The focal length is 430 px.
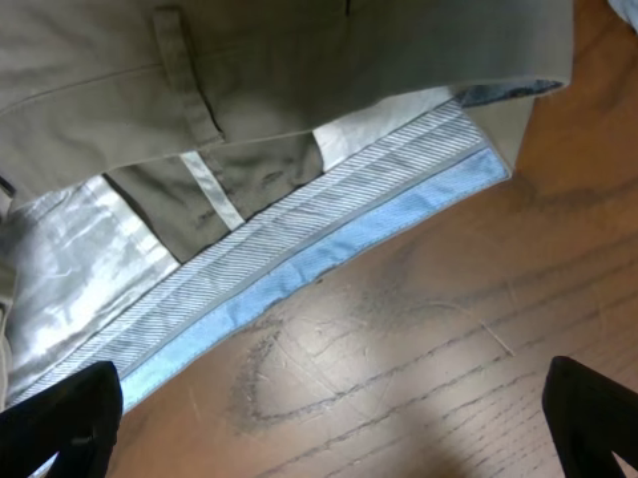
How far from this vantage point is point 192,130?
0.185m

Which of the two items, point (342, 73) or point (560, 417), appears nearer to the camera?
point (560, 417)

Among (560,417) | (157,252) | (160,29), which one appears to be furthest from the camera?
(157,252)

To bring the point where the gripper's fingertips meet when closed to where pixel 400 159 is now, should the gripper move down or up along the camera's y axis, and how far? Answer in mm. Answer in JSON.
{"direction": "up", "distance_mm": 69}

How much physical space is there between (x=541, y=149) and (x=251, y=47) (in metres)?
0.131

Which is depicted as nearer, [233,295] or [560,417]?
[560,417]

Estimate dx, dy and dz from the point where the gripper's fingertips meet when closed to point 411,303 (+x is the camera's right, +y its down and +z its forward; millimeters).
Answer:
(42, -4, 109)

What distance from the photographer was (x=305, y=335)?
0.685ft

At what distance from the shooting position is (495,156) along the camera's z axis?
0.610 ft

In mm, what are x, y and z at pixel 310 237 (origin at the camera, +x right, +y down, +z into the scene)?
(-4, -1, 196)

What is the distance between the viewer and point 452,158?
0.612 ft

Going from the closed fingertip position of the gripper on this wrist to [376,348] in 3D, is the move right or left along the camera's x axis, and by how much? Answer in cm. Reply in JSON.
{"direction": "right", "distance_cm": 2.6}

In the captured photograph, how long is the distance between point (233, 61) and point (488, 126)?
11.1 centimetres

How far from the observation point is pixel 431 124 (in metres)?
0.183

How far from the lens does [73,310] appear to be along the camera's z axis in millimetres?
207

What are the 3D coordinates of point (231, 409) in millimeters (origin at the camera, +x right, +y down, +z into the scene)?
(-44, 87, 220)

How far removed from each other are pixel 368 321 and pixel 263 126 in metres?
0.102

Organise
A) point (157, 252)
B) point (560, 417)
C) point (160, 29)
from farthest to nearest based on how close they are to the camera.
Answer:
point (157, 252) → point (160, 29) → point (560, 417)

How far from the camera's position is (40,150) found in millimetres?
188

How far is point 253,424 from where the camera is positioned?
22.1 cm

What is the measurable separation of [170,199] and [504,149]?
0.148 metres

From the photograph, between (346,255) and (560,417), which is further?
(346,255)

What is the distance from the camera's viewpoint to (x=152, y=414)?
0.725ft

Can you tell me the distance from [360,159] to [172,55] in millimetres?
89

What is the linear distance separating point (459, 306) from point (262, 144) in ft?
0.386

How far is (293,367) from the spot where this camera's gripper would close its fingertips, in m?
0.123

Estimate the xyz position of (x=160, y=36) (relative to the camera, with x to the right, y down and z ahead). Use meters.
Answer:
(-0.065, -0.082, 0.175)
